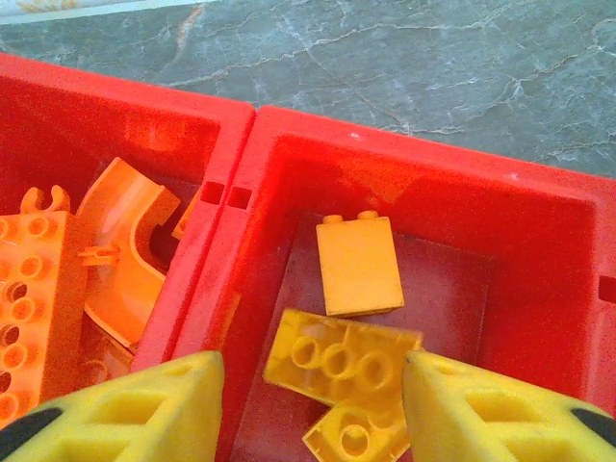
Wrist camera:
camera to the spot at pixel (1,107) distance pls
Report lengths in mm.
148 millimeters

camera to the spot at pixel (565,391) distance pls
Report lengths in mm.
107 millimeters

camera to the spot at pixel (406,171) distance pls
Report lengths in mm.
127 millimeters

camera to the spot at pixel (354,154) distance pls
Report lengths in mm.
124 millimeters

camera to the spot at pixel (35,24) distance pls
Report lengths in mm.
253 millimeters

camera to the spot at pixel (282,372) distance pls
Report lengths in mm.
148 millimeters

